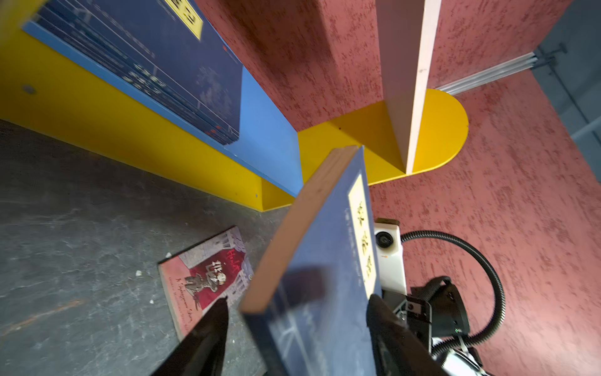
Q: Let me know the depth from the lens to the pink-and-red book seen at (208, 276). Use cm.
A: 39.8
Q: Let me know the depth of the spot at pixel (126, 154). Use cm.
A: 30.9
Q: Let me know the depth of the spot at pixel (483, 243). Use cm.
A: 70.6
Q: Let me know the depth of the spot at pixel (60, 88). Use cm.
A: 25.4
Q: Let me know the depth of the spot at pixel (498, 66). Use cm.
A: 77.5
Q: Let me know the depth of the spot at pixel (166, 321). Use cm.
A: 31.6
